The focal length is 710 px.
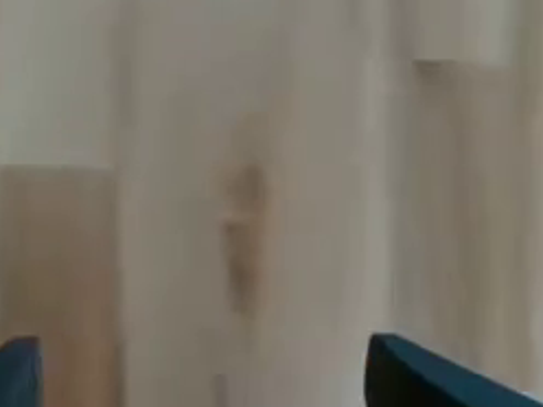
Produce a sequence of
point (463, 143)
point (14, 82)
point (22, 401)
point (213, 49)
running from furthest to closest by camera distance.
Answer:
point (463, 143), point (213, 49), point (14, 82), point (22, 401)

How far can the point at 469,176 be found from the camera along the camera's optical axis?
262 mm

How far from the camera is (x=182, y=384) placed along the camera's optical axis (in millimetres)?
224

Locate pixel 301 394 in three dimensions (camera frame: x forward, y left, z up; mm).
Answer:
(235, -9, -63)

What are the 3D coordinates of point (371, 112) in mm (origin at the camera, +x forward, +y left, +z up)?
(253, -32, 30)

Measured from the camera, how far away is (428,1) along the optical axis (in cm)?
26.4

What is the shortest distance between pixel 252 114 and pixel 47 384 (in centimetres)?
11.0

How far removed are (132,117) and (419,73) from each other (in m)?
0.101

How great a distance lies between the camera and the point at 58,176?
219 millimetres

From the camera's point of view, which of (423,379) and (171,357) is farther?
(171,357)

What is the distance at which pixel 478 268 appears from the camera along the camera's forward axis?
25.9cm

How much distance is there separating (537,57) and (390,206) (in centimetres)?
7.8

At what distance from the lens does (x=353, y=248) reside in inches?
9.69

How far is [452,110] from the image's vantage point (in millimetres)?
262

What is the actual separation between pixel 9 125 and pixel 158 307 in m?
0.075

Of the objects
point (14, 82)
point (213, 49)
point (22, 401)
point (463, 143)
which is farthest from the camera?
point (463, 143)

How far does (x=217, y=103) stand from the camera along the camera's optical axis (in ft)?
0.778

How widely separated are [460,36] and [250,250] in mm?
107

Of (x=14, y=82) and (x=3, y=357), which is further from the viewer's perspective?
(x=14, y=82)

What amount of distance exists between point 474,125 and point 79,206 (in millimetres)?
139

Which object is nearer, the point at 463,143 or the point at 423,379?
the point at 423,379

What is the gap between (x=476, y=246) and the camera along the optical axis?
0.260 meters

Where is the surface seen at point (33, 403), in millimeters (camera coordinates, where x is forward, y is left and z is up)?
(94, 33, -28)
